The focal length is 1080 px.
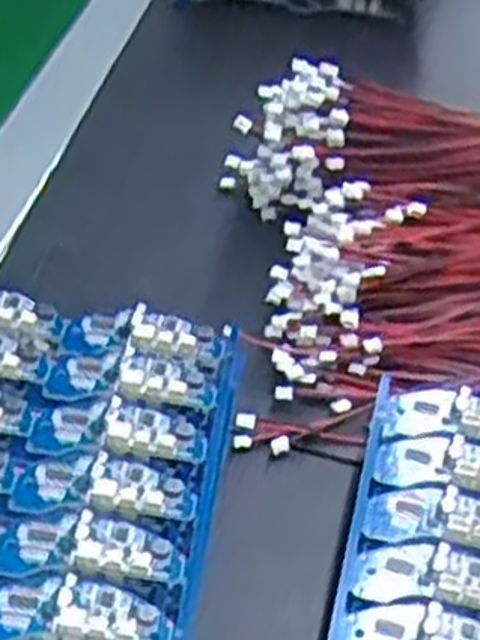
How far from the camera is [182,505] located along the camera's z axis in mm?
378

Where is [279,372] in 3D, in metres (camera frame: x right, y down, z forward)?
(0.017, 0.023, 0.463)

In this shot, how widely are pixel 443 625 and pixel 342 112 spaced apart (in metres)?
0.233

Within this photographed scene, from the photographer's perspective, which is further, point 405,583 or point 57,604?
point 405,583

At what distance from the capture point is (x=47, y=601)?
1.136ft

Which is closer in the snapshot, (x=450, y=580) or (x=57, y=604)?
(x=57, y=604)

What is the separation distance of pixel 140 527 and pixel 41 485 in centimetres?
4.0

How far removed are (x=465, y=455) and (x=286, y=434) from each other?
7.5 cm

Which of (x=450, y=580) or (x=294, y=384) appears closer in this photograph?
(x=450, y=580)

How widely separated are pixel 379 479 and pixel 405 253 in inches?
4.55

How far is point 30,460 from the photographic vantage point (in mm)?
389

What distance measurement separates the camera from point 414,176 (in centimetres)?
51.7

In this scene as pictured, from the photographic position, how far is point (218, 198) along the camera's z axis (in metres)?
0.551

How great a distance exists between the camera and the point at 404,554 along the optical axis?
38.4 centimetres

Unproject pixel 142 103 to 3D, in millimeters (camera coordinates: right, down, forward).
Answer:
(-52, -113, 598)

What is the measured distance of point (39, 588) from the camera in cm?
35.1

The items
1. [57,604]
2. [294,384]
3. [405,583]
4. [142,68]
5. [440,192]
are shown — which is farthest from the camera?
[142,68]

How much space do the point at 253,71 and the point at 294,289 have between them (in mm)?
165

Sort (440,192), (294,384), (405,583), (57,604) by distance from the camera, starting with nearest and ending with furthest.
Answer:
(57,604) → (405,583) → (294,384) → (440,192)

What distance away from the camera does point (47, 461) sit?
0.387 metres

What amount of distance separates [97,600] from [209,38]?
1.299ft

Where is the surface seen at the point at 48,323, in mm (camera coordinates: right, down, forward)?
(-77, 2, 439)

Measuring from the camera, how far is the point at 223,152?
560mm
